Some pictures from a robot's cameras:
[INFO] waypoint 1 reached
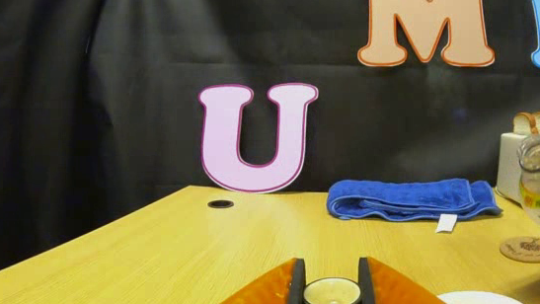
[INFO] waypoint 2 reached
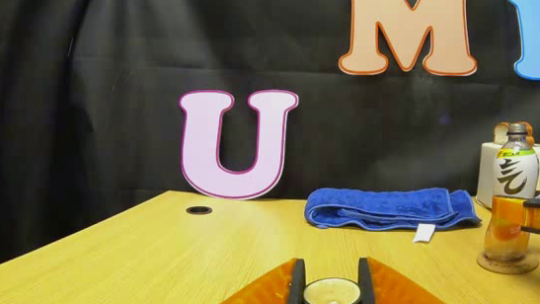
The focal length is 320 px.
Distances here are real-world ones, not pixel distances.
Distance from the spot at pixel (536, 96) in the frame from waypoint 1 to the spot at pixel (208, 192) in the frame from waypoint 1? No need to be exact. 88 centimeters
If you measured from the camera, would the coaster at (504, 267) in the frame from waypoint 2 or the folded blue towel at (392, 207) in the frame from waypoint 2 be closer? The coaster
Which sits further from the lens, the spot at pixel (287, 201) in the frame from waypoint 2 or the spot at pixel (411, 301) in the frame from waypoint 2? The spot at pixel (287, 201) in the frame from waypoint 2
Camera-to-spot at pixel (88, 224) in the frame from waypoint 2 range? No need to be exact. 74 centimeters
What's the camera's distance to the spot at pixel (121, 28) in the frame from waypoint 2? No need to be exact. 71 centimeters
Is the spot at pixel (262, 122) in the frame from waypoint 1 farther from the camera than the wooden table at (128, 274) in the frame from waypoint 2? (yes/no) Yes
